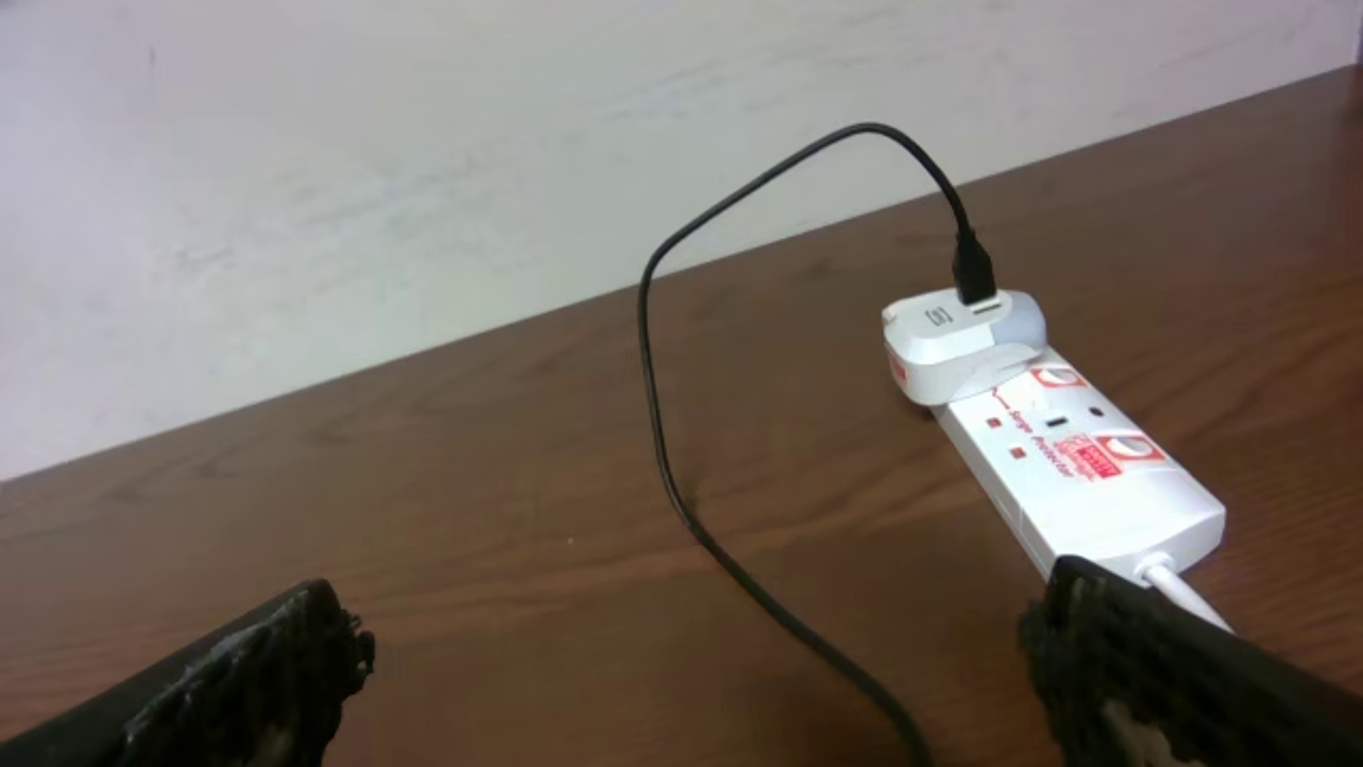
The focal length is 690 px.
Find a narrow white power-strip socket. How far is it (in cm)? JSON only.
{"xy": [1095, 497], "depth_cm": 25.6}
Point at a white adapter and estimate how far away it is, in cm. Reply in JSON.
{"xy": [959, 344], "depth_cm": 31.6}
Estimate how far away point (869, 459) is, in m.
0.34
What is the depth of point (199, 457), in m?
0.60
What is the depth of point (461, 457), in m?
0.46
